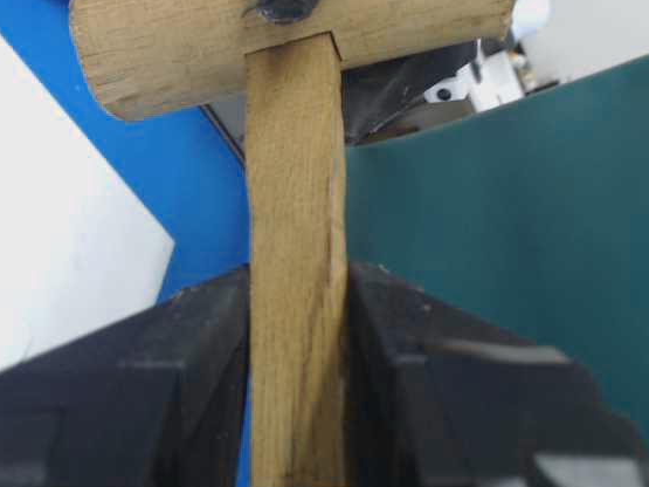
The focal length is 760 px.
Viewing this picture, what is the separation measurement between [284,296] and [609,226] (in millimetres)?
431

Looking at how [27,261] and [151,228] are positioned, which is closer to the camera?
[27,261]

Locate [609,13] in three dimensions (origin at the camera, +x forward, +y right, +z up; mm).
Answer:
(1696, 631, 509)

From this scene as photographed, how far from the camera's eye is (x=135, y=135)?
520 mm

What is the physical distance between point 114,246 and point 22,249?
0.075 meters

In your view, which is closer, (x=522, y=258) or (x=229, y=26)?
(x=229, y=26)

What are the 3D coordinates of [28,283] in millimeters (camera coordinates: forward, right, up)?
(383, -150, -21)

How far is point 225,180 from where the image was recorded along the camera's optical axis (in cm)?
61.9

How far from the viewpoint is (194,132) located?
0.599 m

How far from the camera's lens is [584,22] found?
172.0cm

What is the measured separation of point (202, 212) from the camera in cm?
56.7

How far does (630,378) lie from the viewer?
453 millimetres

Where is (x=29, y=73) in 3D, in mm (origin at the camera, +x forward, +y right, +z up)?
(439, -172, 99)

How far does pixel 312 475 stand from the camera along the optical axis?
12.4 centimetres

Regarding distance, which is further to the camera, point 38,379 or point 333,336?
point 333,336

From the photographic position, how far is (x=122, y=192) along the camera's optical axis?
482 mm

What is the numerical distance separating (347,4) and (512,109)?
0.509 metres

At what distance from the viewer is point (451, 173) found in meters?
0.626

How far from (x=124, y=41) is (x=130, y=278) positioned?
31.8 cm

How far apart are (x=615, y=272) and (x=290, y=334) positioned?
16.20 inches

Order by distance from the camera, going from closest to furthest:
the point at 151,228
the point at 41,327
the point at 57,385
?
the point at 57,385
the point at 41,327
the point at 151,228

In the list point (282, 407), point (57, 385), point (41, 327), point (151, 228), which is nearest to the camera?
point (57, 385)

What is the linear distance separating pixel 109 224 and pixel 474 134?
0.323 meters
